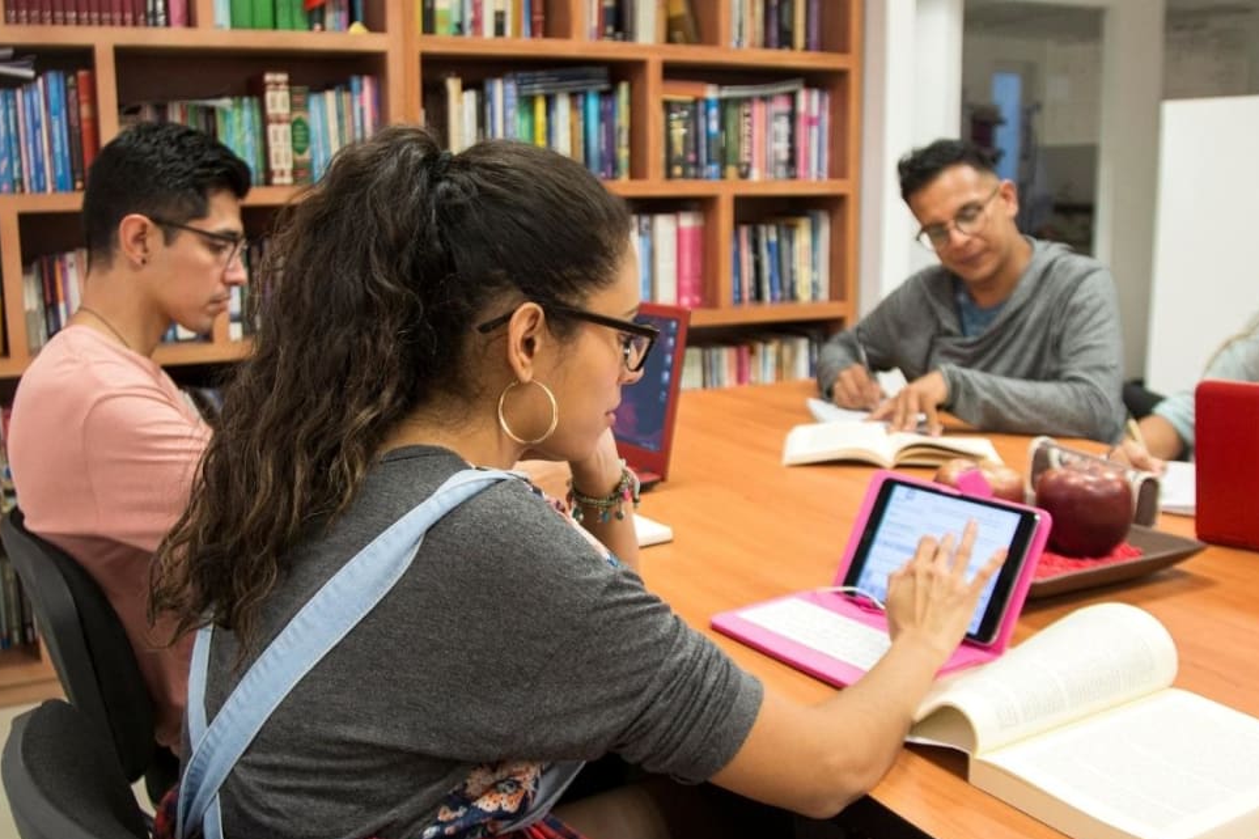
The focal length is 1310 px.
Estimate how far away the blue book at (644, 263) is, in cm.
400.4
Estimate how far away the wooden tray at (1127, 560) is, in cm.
165.3
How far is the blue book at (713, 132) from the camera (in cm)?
402.3
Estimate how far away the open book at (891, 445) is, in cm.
232.4
